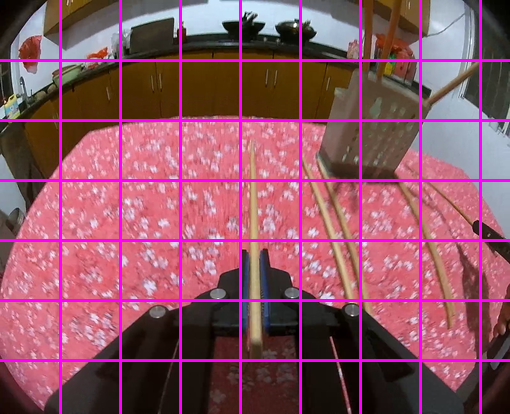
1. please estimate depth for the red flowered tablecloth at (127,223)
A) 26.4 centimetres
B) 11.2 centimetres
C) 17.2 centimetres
C) 17.2 centimetres
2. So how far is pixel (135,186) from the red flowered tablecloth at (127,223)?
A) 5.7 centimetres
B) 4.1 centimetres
A) 5.7 centimetres
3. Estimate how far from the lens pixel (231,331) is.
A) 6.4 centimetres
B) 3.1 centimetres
A) 6.4 centimetres
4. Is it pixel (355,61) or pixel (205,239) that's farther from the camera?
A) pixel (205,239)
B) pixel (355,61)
B) pixel (355,61)
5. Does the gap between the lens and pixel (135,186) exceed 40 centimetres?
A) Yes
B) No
B) No
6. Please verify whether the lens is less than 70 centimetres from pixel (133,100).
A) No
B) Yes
A) No
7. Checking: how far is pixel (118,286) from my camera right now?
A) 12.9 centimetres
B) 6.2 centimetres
A) 12.9 centimetres
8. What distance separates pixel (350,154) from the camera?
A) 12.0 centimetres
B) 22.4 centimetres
B) 22.4 centimetres
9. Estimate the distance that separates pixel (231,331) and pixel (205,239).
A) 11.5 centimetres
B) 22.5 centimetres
A) 11.5 centimetres
